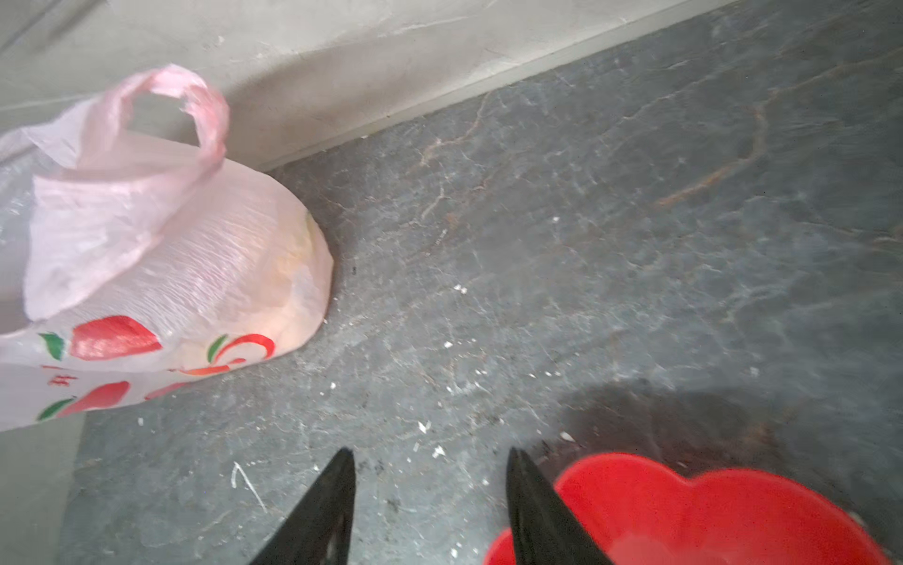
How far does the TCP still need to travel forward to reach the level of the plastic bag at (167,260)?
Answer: 12.8 centimetres
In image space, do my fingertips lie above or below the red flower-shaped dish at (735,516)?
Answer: above
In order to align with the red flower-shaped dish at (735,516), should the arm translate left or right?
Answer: right
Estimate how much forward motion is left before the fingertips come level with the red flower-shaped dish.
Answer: 4.5 centimetres
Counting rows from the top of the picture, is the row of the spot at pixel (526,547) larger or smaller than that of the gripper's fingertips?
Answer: larger
